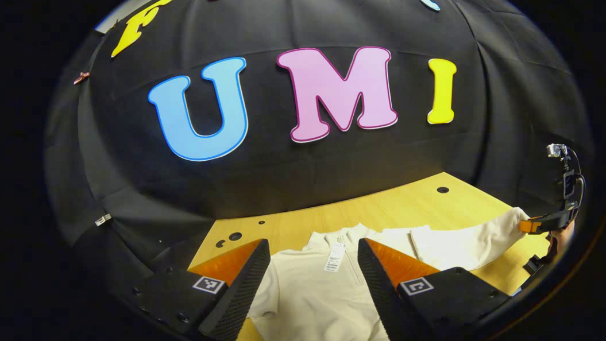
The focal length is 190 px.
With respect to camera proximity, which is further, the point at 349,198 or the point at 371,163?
the point at 349,198

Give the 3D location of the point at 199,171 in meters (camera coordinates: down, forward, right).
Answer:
(0.008, 0.559, -0.354)

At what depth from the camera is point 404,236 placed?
1.351 feet

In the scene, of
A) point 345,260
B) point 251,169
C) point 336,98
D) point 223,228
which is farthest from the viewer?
point 223,228

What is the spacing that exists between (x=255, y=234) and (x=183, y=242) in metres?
0.40

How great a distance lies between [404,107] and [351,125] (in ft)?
0.69

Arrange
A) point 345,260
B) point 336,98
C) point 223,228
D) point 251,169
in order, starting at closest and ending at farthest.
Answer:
point 345,260
point 336,98
point 251,169
point 223,228

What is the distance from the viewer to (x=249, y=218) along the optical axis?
72.4 centimetres

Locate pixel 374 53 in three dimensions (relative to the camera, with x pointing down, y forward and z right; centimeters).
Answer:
(-40.6, 42.4, 21.5)

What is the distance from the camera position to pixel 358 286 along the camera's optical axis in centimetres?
31.3

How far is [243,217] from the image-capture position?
73.0cm

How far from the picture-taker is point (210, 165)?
1.812 ft

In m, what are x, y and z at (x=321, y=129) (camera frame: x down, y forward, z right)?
(-0.139, 0.532, 0.056)

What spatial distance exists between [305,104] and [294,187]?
12.65 inches

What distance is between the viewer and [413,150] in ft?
1.99

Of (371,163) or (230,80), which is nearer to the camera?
(230,80)

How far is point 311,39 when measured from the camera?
1.323 feet

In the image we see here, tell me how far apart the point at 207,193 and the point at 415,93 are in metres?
0.85

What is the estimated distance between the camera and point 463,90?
1.604 feet

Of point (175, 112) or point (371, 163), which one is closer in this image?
point (175, 112)

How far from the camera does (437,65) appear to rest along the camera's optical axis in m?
0.44

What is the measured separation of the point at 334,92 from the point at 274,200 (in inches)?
18.49

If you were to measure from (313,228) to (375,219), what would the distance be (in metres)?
0.21
